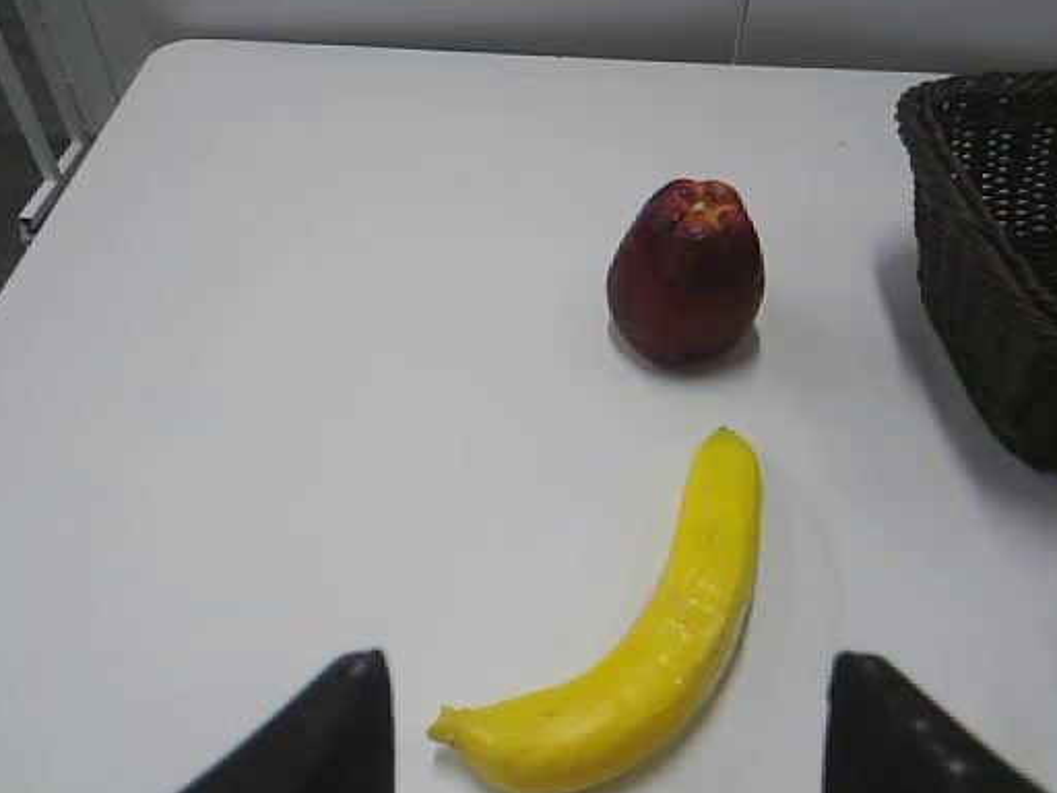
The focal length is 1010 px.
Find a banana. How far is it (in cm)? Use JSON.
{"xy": [700, 599], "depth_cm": 36.9}
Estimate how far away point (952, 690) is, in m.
0.379
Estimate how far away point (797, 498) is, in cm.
43.8
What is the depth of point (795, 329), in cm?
50.9
